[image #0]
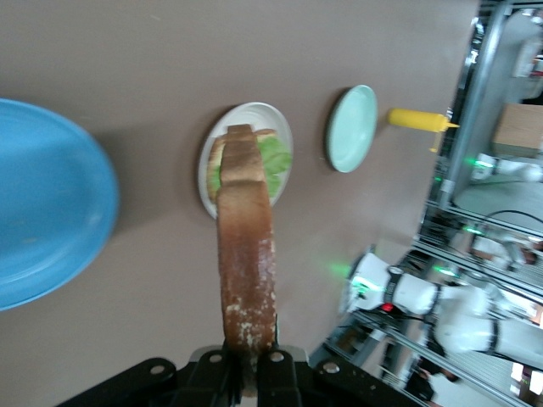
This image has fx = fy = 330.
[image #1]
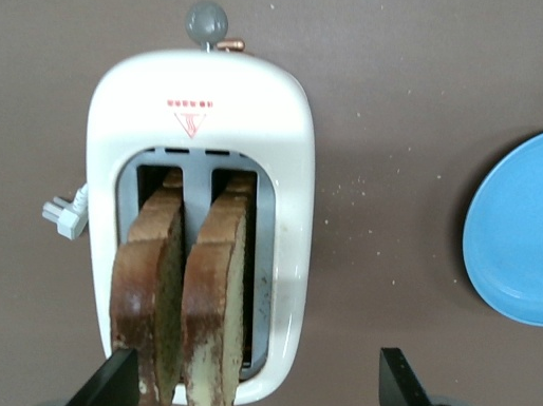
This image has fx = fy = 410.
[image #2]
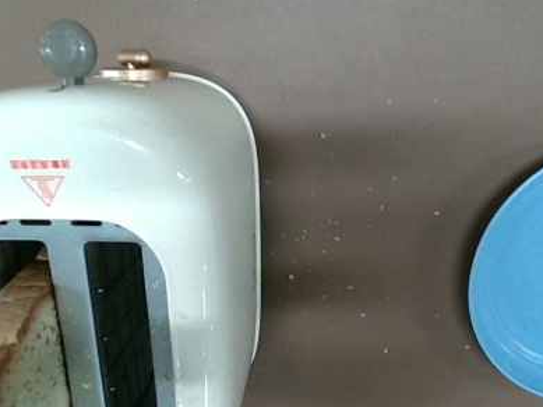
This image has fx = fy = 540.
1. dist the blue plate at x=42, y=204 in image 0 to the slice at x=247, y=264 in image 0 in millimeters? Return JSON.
{"estimate_mm": 322}
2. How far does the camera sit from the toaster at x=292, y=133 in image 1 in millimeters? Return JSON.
{"estimate_mm": 220}
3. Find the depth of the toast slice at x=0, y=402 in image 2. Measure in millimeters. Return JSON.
{"estimate_mm": 194}
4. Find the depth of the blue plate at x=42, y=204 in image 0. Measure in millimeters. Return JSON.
{"estimate_mm": 336}
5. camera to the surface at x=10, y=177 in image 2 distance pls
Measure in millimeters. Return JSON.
{"estimate_mm": 222}
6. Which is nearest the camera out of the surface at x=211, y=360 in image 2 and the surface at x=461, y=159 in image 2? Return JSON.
{"estimate": "surface at x=211, y=360 in image 2"}
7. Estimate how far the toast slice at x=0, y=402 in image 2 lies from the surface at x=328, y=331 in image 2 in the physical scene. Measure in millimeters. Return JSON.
{"estimate_mm": 258}
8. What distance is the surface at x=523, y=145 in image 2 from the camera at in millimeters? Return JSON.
{"estimate_mm": 362}
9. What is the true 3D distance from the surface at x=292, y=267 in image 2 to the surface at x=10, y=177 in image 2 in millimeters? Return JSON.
{"estimate_mm": 220}
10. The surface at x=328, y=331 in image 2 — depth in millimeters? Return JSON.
{"estimate_mm": 408}
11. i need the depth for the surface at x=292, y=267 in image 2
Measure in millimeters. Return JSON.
{"estimate_mm": 397}
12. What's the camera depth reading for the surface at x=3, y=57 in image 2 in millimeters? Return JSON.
{"estimate_mm": 373}
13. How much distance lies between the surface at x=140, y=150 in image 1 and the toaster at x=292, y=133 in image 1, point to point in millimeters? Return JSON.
{"estimate_mm": 83}
